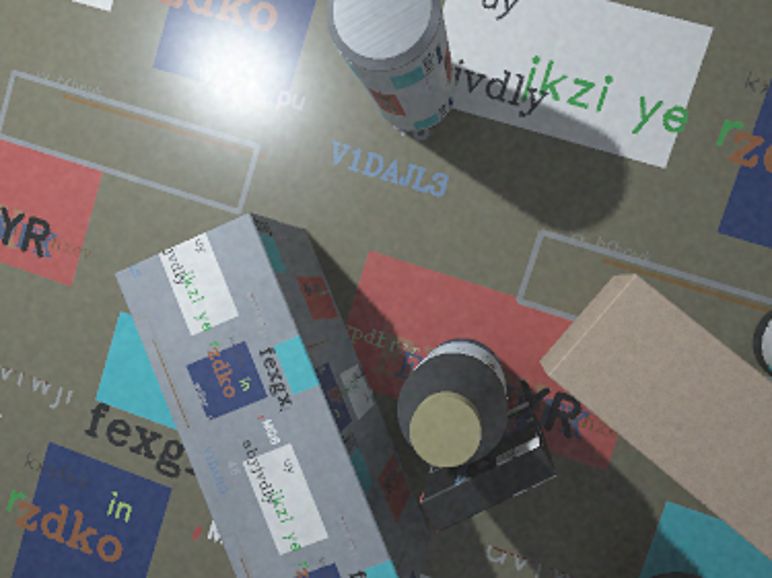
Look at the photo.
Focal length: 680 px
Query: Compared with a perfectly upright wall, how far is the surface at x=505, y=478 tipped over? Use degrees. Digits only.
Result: 90
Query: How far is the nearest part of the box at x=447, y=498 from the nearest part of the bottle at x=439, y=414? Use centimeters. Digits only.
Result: 0.4
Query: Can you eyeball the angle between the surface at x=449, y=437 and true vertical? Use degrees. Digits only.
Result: 90
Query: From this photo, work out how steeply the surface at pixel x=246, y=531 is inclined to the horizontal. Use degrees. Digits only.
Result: 0
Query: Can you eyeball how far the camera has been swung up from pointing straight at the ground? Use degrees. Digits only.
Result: 9
